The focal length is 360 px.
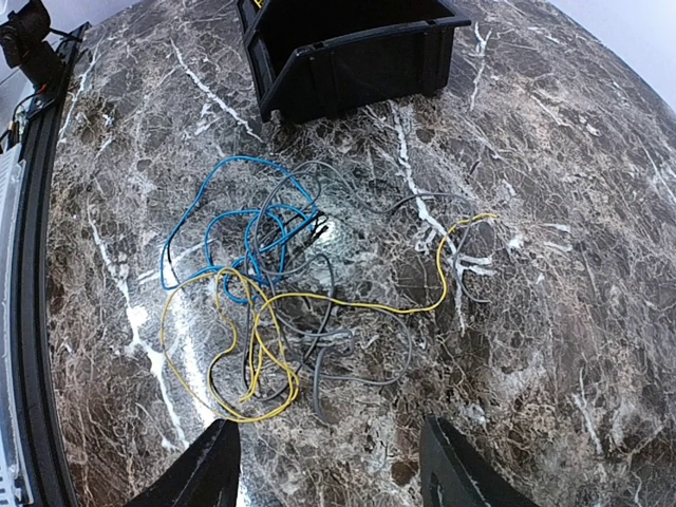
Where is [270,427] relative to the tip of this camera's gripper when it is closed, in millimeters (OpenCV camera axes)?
(-35, 54, 109)

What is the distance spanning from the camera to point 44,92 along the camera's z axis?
1.340 feet

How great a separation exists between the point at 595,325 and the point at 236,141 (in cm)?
32.1

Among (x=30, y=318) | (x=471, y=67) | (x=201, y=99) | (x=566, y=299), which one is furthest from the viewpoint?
(x=201, y=99)

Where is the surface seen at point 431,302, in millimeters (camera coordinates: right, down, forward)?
(66, 31, 223)

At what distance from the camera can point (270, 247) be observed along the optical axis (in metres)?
0.244

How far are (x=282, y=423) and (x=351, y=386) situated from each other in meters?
0.048

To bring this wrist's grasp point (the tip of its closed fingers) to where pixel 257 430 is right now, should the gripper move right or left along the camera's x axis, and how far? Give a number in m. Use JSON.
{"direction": "left", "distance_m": 0.044}

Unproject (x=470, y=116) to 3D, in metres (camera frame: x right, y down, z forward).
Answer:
(0.124, -0.120, 0.284)

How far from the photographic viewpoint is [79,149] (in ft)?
1.109

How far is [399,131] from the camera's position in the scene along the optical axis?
284mm

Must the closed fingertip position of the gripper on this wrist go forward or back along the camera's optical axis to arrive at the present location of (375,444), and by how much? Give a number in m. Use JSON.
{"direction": "forward", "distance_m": 0.098}

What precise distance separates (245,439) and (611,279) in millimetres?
277

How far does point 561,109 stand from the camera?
0.280 metres

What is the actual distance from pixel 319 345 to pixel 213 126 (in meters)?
0.225

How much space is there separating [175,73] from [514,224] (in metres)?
0.392

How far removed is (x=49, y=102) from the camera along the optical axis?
392 millimetres

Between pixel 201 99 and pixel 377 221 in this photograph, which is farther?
pixel 201 99

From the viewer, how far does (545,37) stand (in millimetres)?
330

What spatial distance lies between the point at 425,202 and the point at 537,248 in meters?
0.089

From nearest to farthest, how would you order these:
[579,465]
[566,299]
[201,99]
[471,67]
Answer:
[579,465], [566,299], [471,67], [201,99]

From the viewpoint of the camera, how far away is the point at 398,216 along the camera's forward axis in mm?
252

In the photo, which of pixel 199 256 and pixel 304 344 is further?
pixel 199 256

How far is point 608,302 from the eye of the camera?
20.4 cm

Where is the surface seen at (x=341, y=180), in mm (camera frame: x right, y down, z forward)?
(10, -56, 270)

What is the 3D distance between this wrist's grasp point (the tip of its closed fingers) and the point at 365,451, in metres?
0.118

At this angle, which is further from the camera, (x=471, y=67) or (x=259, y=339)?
(x=471, y=67)
